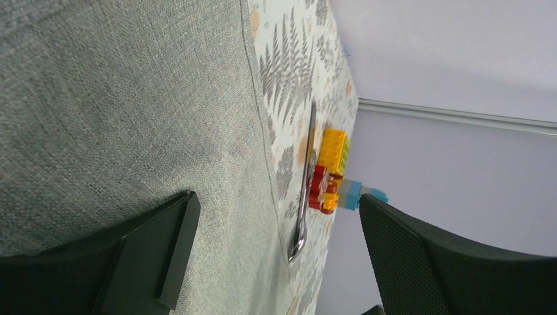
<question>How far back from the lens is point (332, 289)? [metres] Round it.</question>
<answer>Around 0.90 m.</answer>
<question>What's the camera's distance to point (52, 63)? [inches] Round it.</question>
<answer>It's 3 in away.</answer>
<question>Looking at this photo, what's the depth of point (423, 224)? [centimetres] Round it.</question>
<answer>That's 10 cm.</answer>
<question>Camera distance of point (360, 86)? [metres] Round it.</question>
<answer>I'd estimate 0.72 m.</answer>
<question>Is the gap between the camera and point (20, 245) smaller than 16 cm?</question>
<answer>Yes</answer>
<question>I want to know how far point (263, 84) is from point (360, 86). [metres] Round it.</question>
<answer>Approximately 0.57 m.</answer>
